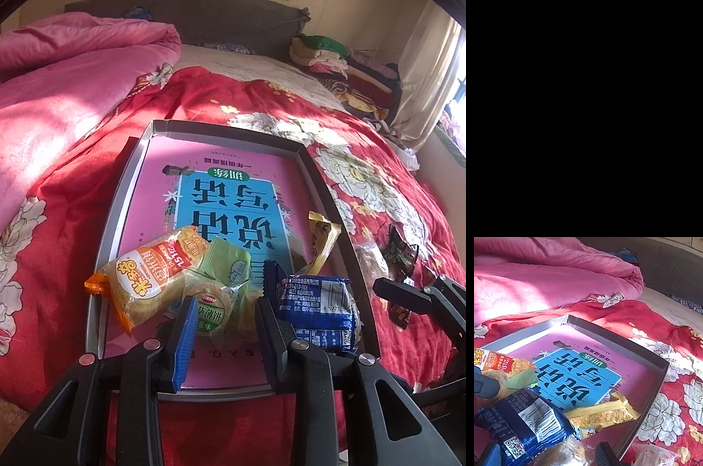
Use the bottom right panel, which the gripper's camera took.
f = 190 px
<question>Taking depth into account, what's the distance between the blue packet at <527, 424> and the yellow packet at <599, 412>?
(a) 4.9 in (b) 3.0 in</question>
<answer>b</answer>
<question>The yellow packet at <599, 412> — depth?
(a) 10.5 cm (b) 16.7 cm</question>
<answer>b</answer>
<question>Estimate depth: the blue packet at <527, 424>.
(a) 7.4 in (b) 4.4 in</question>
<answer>b</answer>
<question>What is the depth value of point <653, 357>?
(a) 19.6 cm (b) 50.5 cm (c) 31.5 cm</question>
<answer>c</answer>
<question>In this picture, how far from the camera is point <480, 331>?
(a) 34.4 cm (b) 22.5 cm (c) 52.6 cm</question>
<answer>a</answer>
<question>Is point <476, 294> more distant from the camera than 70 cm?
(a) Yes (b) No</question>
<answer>b</answer>
